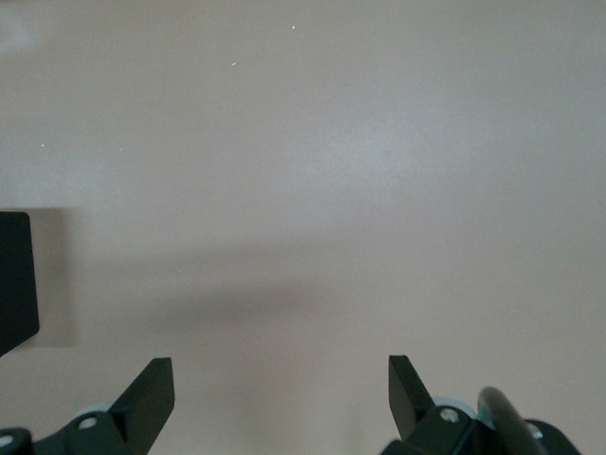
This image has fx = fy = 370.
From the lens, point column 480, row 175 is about sixty-one centimetres away.
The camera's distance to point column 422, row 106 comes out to sixty centimetres.
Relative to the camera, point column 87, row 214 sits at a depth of sixty-four centimetres.
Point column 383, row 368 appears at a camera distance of sixty-five centimetres.
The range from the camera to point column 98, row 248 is sixty-five centimetres.
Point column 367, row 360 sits sixty-five centimetres from the camera.
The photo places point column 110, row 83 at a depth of sixty-one centimetres.
